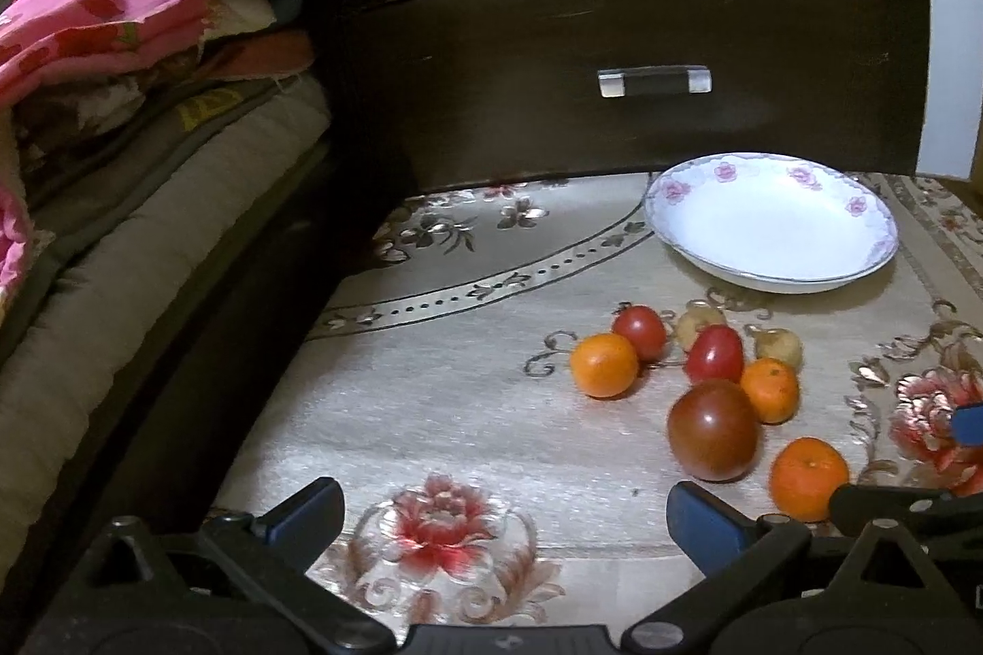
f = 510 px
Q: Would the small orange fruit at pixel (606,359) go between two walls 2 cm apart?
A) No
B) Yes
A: A) No
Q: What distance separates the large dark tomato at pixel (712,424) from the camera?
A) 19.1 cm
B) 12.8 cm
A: A) 19.1 cm
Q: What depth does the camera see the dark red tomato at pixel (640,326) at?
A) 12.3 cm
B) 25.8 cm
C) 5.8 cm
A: B) 25.8 cm
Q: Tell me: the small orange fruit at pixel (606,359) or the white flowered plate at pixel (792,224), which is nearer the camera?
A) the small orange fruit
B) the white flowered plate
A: A) the small orange fruit
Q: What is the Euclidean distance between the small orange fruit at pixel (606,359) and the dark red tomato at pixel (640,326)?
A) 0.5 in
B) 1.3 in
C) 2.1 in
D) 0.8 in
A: B) 1.3 in
